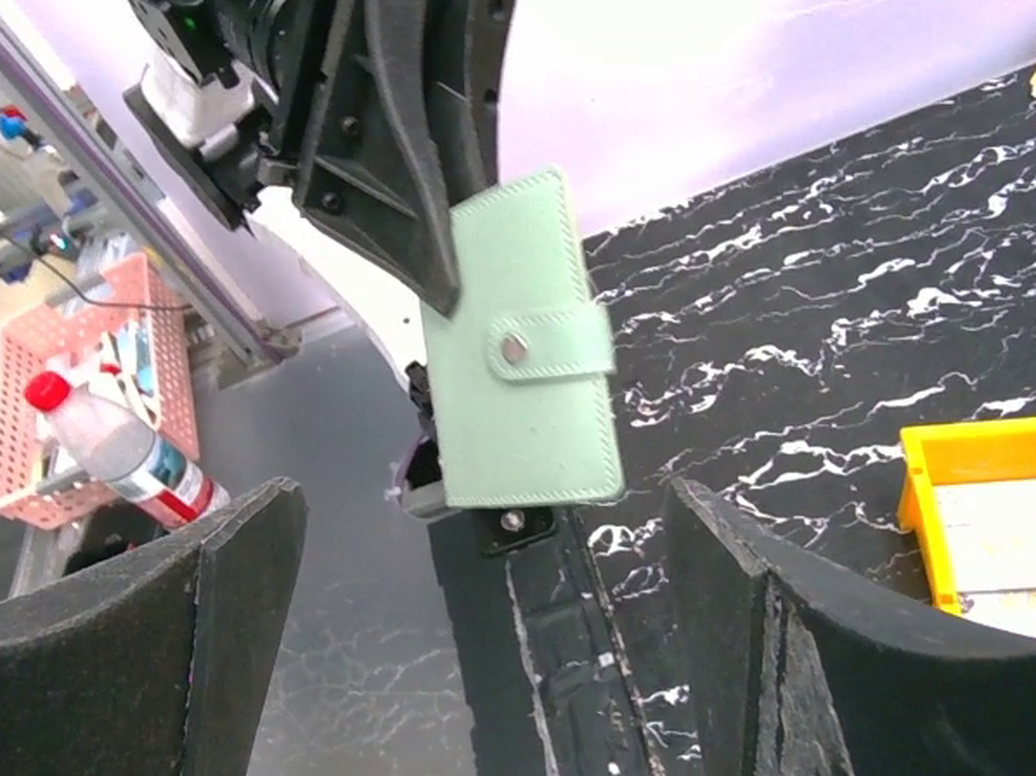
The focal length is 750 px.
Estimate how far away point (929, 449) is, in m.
0.509
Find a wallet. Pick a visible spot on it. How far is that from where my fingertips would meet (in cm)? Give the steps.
Where the fingertips would meet: at (479, 495), depth ≈ 14.9 cm
Wallet: at (520, 350), depth ≈ 24.1 cm
Forward = object depth - fingertip depth = 24.1 - 14.9 = 9.2 cm
Right of the fingertips ≈ 0.8 cm
Down from the fingertips ≈ -3.5 cm
Total distance = √(forward² + right² + down²) = √(9.2² + 0.8² + (-3.5)²) = 9.9 cm
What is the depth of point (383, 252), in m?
0.280
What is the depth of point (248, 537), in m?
0.116
